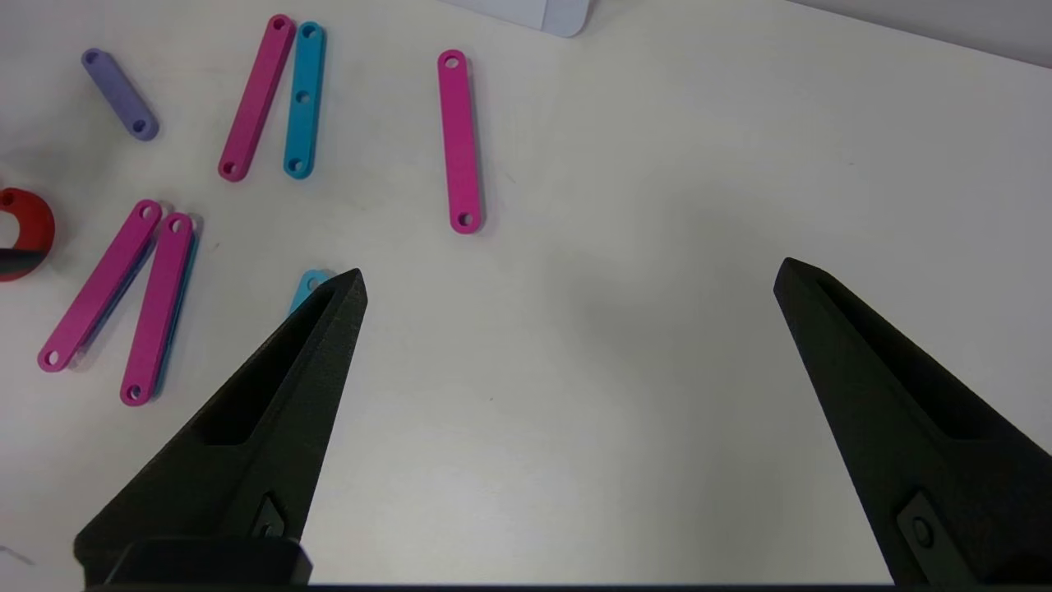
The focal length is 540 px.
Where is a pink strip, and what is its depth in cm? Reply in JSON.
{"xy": [129, 243], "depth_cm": 36.0}
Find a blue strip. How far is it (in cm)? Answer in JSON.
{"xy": [305, 108], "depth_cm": 37.3}
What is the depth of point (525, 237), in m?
0.353
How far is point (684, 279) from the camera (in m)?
0.341
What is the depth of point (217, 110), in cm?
38.7
